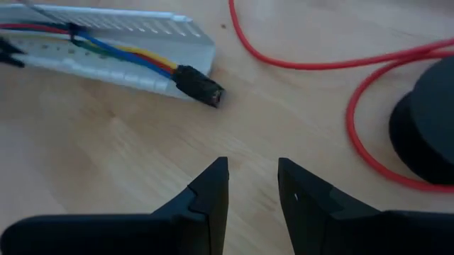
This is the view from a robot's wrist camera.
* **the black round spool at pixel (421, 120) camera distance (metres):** 0.11
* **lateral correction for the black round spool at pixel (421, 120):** right
